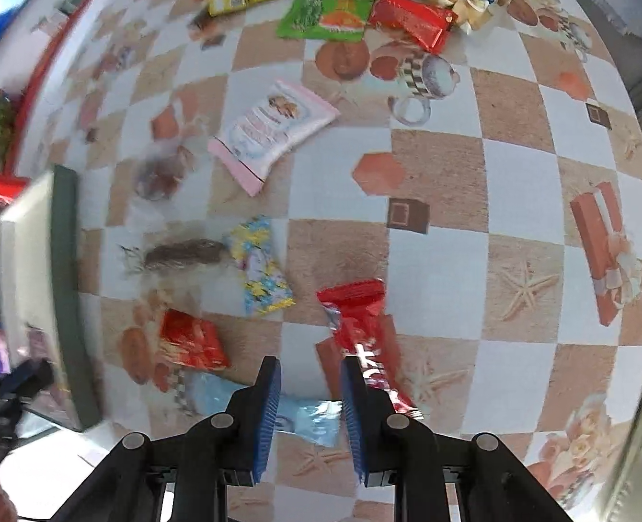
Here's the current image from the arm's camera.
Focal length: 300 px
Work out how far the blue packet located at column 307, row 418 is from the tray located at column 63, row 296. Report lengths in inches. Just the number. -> 10.2
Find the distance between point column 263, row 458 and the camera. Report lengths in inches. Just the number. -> 2.7
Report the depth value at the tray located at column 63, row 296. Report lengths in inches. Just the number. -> 8.2
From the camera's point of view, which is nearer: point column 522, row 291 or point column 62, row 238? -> point column 522, row 291
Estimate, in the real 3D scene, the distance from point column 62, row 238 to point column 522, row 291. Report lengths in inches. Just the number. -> 15.7
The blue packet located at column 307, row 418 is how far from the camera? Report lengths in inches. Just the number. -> 6.5
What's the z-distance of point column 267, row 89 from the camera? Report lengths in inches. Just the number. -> 7.7
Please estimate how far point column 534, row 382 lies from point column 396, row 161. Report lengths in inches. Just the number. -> 6.8
